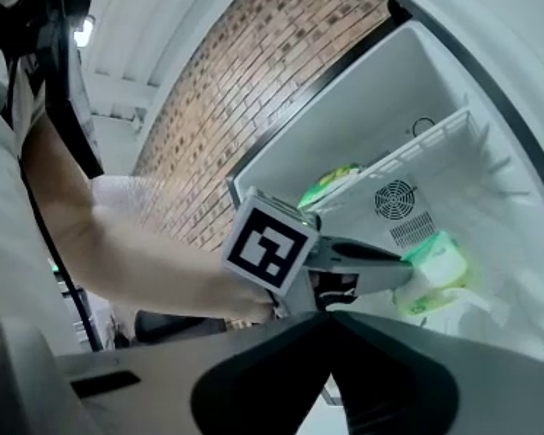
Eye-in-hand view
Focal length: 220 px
Is the surface at [163, 117] or the surface at [294, 245] the nearer one? Tell me briefly.

The closer one is the surface at [294, 245].

distance camera the point near [442, 264]
Tell me briefly.

17.9cm or so.

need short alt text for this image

Gripper with a fiducial-style marker reaching into a white compartment holding green packages.

Any idea how far the point near [442, 264] is from the surface at [294, 245]? Tell me briefly.

It comes to 15.8cm.

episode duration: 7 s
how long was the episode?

7 s

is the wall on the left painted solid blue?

No, it's a brown brick wall.

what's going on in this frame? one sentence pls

A gripper with a black-and-white square marker is reaching into a white, fridge-like compartment with green packages in it, with a person's arm and a brick wall to the left.

Can you measure the surface at [502, 35] to the surface at [240, 256]? Tell me briefly.

roughly 24.4cm

